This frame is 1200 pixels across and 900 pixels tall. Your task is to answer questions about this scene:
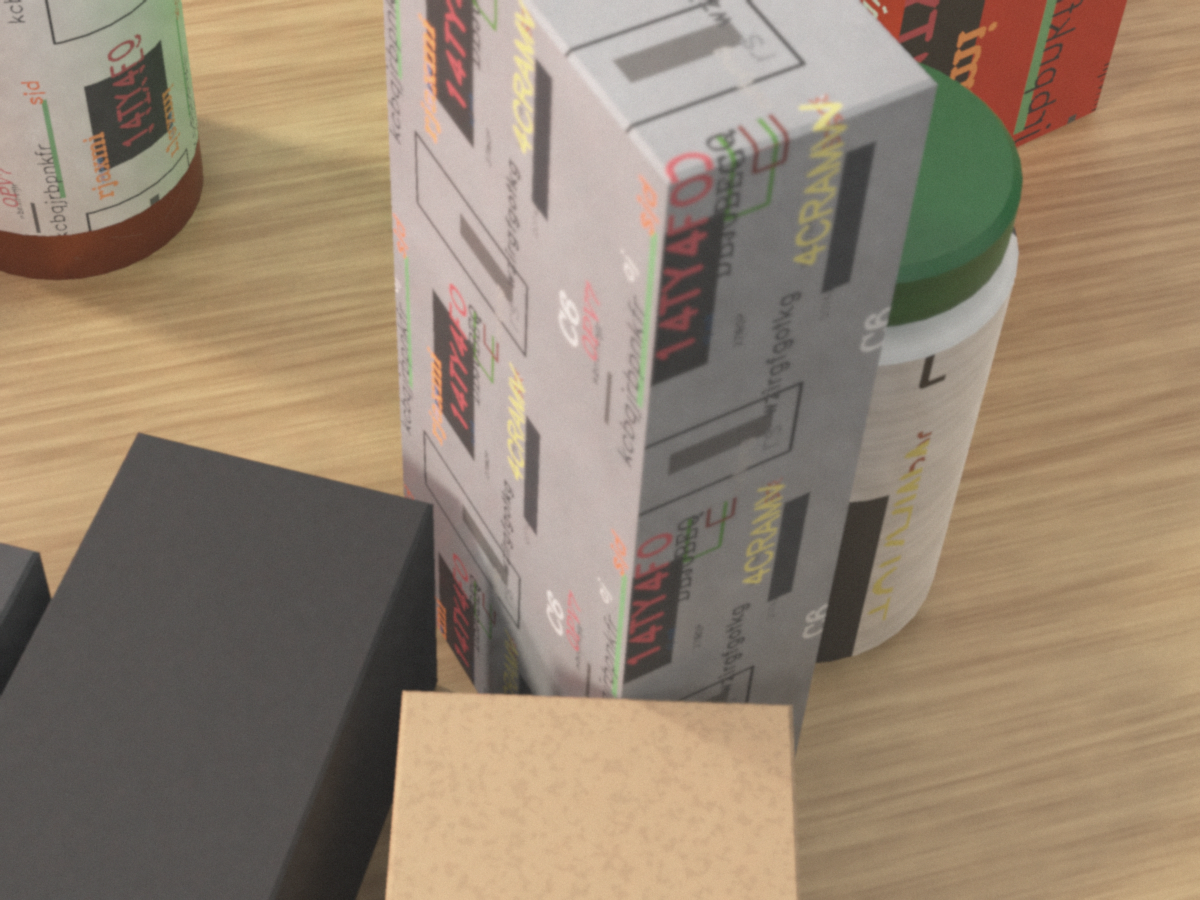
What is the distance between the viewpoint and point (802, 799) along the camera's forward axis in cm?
45.1

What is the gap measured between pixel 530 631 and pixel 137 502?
75mm

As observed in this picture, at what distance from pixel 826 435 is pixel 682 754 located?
60 millimetres

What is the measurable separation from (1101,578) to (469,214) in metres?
0.194

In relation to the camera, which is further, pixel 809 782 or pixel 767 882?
pixel 809 782

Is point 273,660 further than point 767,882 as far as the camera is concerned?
Yes

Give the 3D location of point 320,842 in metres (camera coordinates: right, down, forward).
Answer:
(-0.048, 0.067, 0.389)

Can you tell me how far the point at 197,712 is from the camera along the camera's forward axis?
0.386 metres

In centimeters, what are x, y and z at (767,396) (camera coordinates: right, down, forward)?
(2.5, -0.8, 33.4)

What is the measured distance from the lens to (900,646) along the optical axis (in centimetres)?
47.4

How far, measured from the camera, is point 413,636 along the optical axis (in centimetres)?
42.7

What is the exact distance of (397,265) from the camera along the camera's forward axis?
40.2 centimetres

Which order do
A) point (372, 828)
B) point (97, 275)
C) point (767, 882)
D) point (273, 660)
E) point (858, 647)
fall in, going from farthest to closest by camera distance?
point (97, 275)
point (858, 647)
point (372, 828)
point (273, 660)
point (767, 882)

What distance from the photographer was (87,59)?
1.579 feet

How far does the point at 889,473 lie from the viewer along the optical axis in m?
0.417

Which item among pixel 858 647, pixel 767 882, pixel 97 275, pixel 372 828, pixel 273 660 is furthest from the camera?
pixel 97 275

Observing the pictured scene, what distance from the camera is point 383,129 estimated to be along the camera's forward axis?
564 mm

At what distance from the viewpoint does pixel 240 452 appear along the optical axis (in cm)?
49.9

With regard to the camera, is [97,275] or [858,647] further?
[97,275]

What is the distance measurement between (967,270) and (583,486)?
0.079 metres

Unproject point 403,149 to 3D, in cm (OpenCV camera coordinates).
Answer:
(-3.2, -5.0, 37.5)

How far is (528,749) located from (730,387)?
7.9 centimetres

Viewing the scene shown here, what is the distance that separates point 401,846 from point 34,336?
20.6 centimetres
